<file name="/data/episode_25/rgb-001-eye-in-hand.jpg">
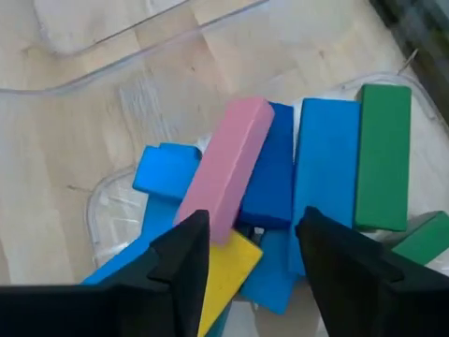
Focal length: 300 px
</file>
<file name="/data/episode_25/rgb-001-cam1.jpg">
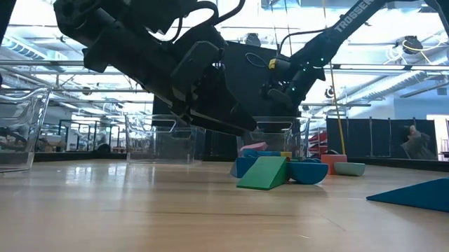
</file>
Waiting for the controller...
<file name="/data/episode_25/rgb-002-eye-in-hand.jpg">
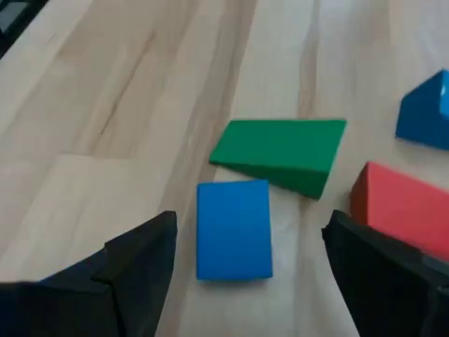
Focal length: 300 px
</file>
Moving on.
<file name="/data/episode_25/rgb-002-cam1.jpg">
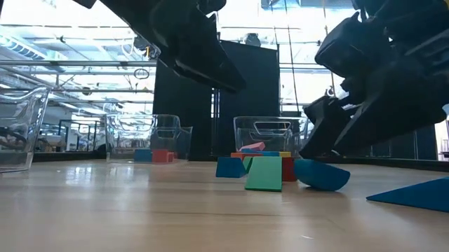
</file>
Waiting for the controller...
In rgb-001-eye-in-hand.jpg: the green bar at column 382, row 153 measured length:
3.0 inches
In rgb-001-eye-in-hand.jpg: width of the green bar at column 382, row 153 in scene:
1.0 inches
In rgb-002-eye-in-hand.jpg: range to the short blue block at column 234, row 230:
4.8 inches
